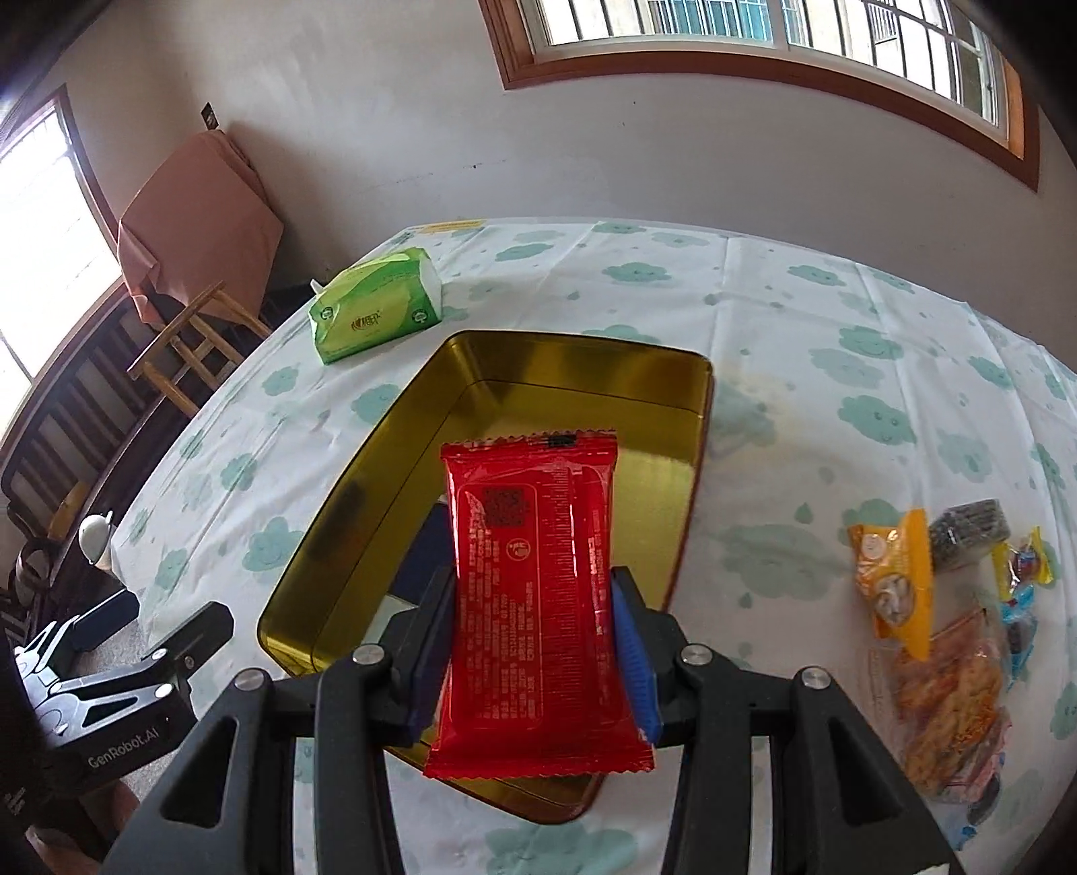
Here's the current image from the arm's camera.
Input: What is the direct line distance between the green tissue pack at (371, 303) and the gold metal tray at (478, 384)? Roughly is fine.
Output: 16 centimeters
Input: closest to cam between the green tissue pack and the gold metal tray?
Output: the gold metal tray
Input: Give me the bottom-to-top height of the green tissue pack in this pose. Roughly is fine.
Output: 7 centimeters
